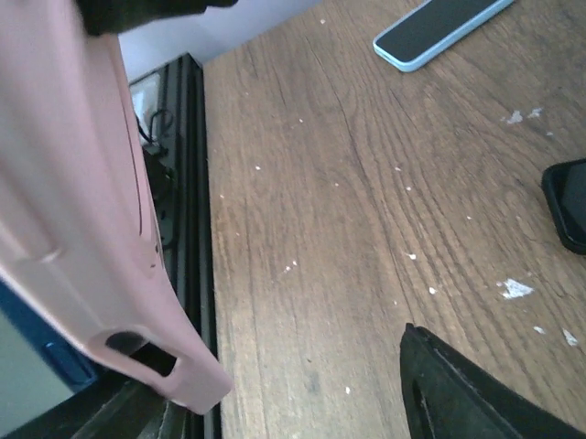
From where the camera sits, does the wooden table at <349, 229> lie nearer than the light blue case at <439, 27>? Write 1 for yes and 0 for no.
1

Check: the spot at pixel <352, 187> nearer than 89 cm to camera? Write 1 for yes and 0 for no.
1

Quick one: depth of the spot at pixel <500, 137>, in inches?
12.7

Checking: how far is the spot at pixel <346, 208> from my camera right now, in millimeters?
353

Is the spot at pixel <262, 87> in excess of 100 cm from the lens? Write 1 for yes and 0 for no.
0

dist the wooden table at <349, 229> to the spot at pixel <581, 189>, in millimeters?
182

